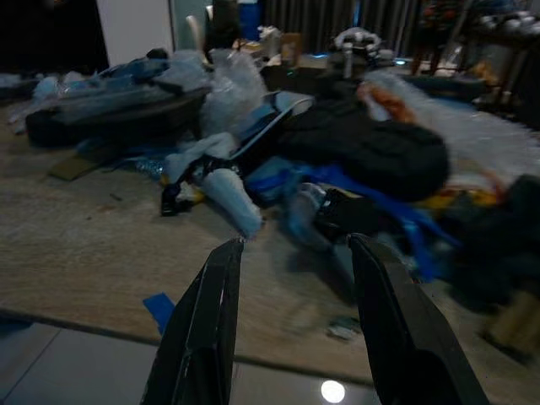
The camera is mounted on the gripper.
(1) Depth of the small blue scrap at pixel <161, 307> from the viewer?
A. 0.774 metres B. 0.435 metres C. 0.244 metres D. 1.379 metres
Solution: C.
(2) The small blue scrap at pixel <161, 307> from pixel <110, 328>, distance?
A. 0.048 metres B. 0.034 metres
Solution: B.
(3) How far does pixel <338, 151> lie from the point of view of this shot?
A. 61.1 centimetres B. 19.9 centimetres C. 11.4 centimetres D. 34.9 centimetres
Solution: D.
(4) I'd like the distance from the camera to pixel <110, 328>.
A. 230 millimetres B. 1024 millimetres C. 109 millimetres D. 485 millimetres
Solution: A.
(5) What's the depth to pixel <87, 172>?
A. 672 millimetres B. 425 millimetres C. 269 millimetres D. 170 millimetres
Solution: B.
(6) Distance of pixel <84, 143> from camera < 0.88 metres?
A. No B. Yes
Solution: B.
